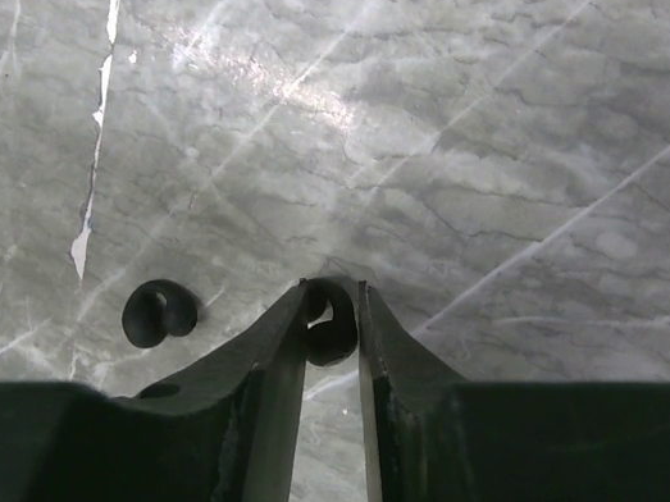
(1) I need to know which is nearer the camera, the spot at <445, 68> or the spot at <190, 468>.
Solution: The spot at <190, 468>
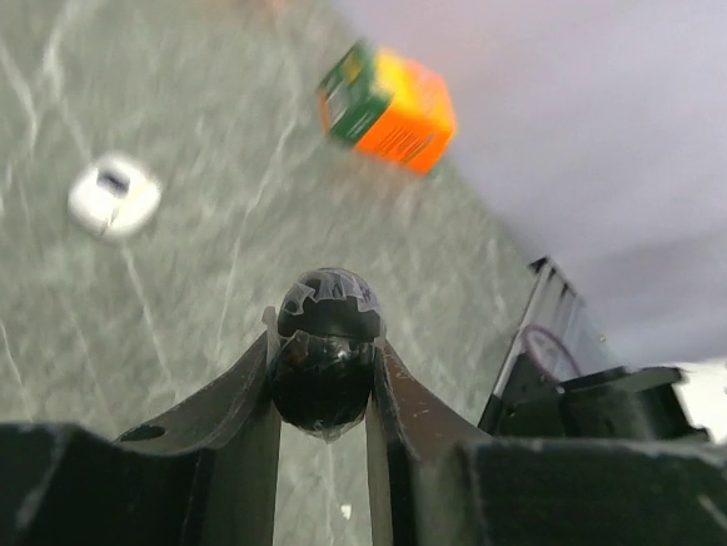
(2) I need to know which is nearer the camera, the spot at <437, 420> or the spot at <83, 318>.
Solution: The spot at <437, 420>
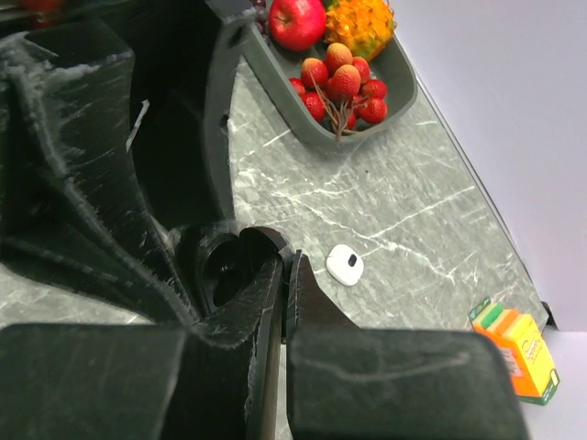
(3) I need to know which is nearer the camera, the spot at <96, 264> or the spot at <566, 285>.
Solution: The spot at <96, 264>
